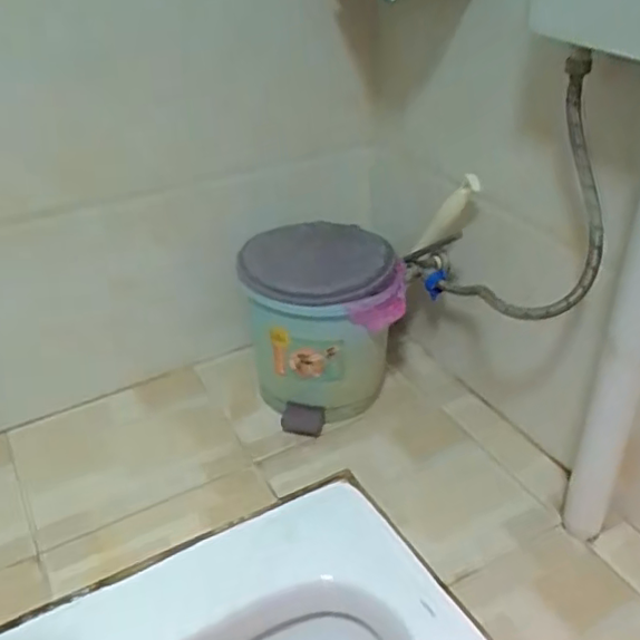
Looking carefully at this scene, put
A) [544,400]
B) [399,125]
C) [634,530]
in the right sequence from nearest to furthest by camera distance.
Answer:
[634,530] → [544,400] → [399,125]

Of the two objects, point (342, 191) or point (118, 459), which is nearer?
point (118, 459)

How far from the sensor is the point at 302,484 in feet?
3.08

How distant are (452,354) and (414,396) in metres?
0.11

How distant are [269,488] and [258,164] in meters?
0.49

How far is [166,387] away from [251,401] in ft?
0.52

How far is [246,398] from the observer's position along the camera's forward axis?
1.08 m

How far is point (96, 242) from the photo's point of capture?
975 millimetres

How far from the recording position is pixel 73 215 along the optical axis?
92.0 centimetres

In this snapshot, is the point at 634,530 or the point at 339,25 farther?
the point at 339,25

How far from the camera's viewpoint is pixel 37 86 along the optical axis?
2.540 feet

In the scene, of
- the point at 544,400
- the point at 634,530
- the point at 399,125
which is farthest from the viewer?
the point at 399,125

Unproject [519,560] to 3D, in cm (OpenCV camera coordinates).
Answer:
(24.7, 29.8, 84.0)

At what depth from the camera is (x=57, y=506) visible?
90.8cm

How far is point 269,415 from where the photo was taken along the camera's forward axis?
1034 millimetres

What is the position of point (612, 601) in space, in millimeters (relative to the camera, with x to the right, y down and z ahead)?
(334, 321, 773)

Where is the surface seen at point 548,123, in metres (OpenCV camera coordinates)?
(0.277, -0.239, 0.823)

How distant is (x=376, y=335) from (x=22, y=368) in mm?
531

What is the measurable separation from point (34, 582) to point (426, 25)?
2.838ft

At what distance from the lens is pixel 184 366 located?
3.746ft

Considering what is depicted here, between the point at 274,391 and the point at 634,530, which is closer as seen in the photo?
the point at 634,530

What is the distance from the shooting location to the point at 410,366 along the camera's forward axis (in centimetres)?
118.1

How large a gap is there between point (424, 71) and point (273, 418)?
0.57 m
